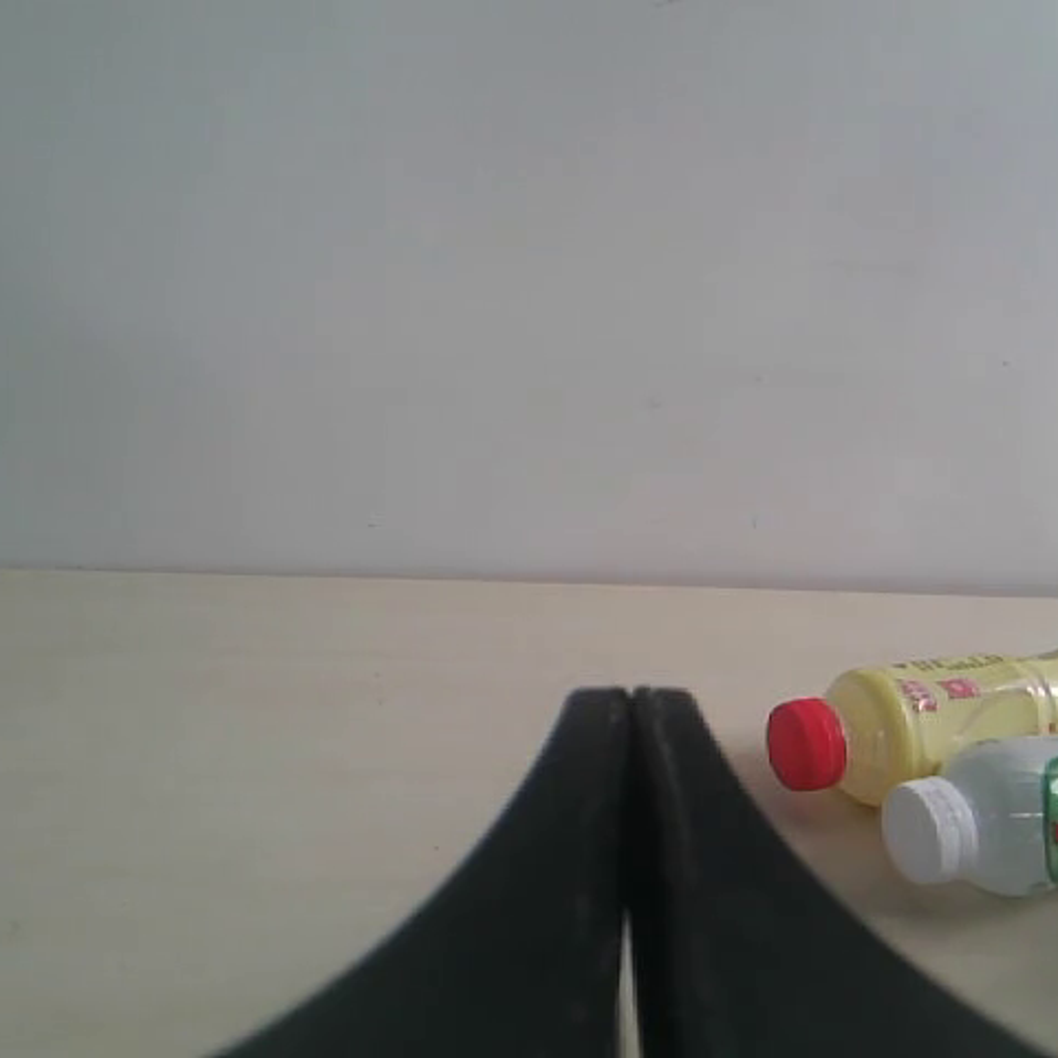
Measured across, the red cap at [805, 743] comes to 3.8 centimetres.
